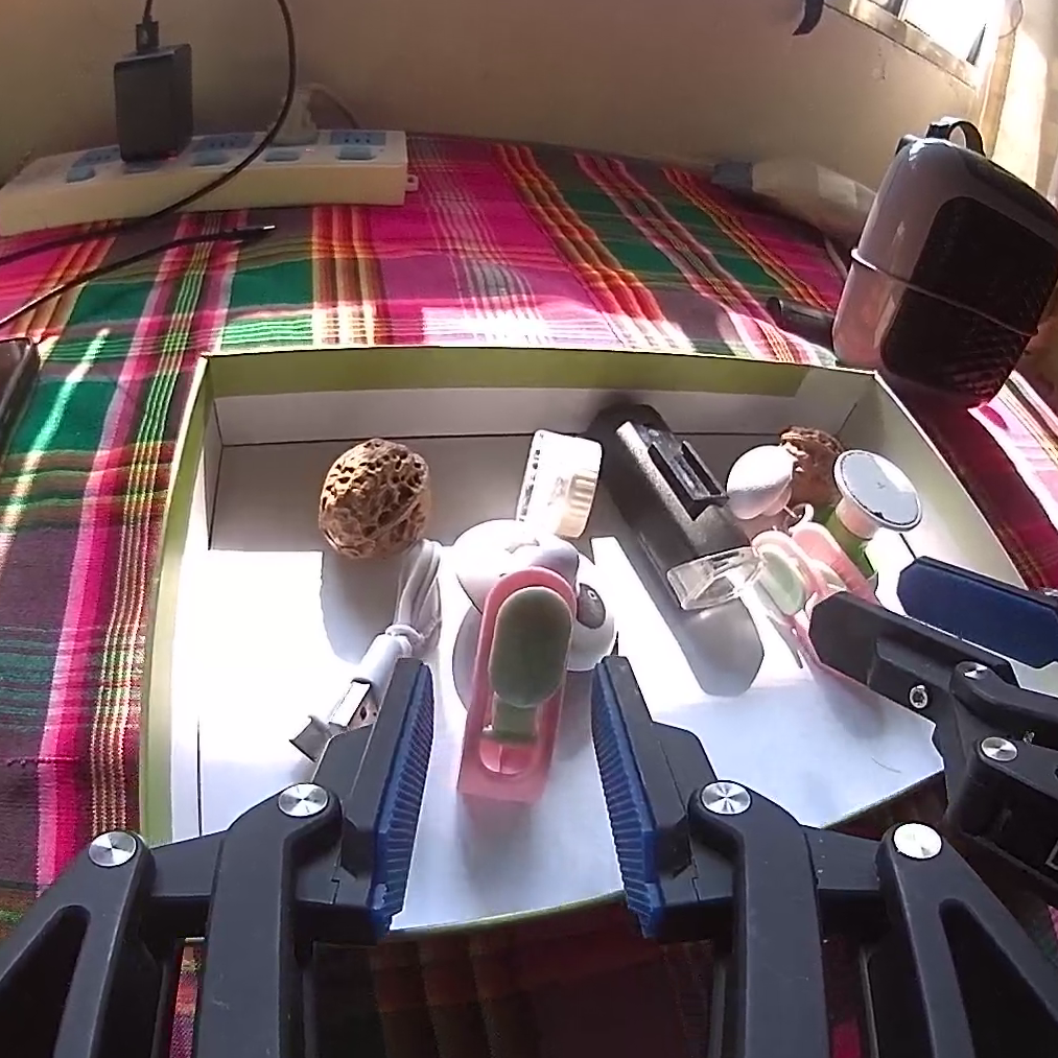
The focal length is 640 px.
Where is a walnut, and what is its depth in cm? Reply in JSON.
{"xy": [374, 497], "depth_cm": 15.1}
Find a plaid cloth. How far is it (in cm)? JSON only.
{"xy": [501, 257], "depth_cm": 30.0}
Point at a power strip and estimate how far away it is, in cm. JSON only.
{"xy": [351, 163], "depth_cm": 30.4}
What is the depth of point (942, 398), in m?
0.28
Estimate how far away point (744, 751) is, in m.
0.15
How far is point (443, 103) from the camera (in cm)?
40.9
